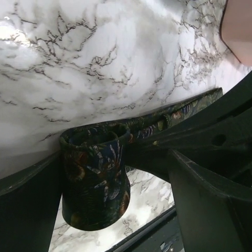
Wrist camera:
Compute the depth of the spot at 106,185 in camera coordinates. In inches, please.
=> 5.4
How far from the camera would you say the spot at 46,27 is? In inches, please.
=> 4.7
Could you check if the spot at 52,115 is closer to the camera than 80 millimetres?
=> No.
